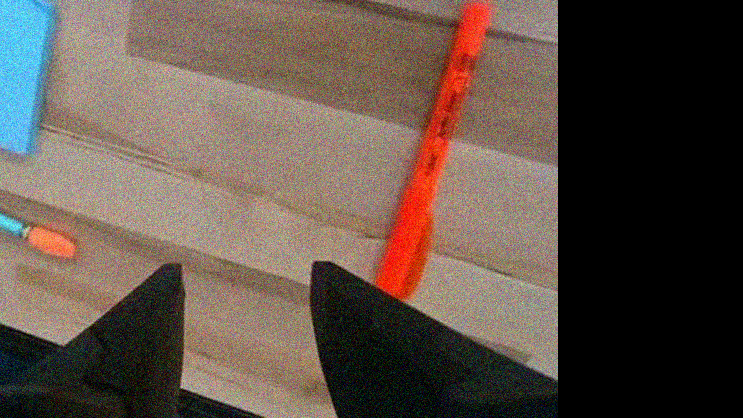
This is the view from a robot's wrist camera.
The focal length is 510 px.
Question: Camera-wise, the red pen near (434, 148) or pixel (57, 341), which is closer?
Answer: Closer: the red pen near (434, 148)

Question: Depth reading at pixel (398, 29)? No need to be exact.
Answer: 20 cm or so.

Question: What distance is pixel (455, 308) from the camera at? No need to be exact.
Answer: Roughly 25 cm from the viewpoint.

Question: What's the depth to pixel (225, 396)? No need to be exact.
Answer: 30 cm.

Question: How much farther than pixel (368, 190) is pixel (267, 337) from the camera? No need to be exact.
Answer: 4 cm behind.

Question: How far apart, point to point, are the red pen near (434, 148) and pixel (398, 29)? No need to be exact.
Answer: Roughly 5 cm.

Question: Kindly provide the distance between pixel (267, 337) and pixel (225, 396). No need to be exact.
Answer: It comes to 5 cm.

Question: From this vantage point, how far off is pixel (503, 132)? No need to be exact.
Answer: The camera is 22 cm from pixel (503, 132).

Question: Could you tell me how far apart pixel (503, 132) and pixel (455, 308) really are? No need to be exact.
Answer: ~9 cm

